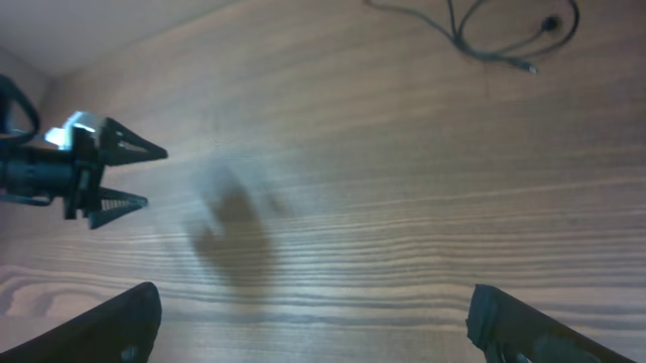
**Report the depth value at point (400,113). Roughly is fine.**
Along the camera's viewing axis, point (400,113) is 46 cm out.

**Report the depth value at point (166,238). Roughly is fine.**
Along the camera's viewing axis, point (166,238) is 54 cm out.

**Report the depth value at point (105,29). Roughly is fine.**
Along the camera's viewing axis, point (105,29) is 80 cm out.

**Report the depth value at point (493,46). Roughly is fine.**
Along the camera's viewing axis, point (493,46) is 44 cm out.

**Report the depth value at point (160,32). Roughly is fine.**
Along the camera's viewing axis, point (160,32) is 80 cm out.

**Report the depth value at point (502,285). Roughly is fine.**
Along the camera's viewing axis, point (502,285) is 34 cm out.

